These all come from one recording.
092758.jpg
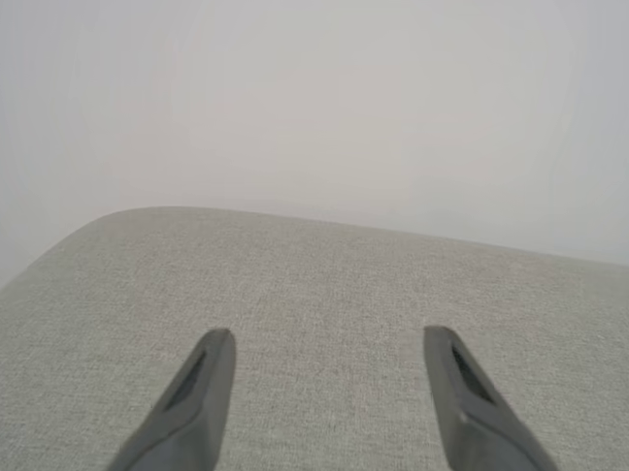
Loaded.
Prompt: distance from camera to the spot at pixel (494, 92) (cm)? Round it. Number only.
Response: 55

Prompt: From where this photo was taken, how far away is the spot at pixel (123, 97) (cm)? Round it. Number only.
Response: 57

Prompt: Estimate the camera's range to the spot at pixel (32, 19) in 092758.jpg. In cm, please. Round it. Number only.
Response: 53

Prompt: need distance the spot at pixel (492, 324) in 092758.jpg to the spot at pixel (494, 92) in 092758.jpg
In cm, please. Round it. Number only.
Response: 34

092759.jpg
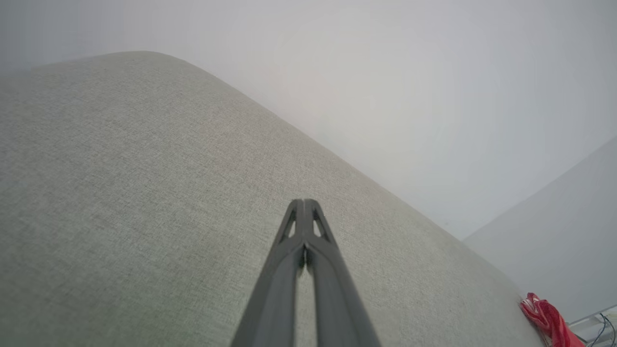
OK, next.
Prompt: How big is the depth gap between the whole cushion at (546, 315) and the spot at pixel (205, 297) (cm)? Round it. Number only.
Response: 24

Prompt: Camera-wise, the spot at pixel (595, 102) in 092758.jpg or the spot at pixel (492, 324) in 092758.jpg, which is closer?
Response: spot at pixel (492, 324) in 092758.jpg

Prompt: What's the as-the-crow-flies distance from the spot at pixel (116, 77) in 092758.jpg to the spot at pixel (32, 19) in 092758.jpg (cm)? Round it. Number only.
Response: 10

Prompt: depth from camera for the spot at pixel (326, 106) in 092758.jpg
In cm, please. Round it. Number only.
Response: 57

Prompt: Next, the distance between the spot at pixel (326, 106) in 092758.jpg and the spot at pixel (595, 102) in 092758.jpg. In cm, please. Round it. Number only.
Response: 32

